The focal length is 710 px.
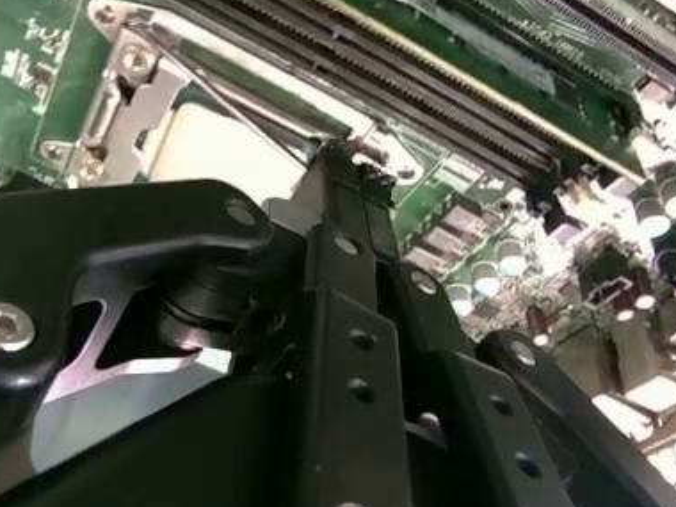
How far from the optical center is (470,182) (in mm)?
210

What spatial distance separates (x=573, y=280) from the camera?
23.5 centimetres

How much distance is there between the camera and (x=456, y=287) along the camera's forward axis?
0.240 m

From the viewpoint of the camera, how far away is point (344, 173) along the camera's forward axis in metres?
0.149

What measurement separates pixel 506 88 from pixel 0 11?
0.133 meters

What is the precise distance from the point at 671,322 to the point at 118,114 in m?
0.181

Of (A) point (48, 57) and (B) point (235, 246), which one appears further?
(A) point (48, 57)

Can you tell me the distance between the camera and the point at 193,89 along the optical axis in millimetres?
187

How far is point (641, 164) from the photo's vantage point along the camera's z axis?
0.554ft

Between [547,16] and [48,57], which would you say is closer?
[547,16]

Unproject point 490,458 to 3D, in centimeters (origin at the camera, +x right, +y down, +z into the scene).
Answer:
(1.7, 2.3, 8.2)

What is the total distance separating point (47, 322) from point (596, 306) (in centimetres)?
20.5

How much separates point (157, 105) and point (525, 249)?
0.395 ft

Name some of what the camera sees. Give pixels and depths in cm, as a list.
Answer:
- cpu cover (132, 104): 19.1 cm

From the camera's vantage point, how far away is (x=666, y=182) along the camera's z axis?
0.662ft

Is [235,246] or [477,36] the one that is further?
[477,36]

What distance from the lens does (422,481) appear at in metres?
0.084

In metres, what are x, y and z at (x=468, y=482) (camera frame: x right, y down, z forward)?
(0.015, 0.026, 0.083)
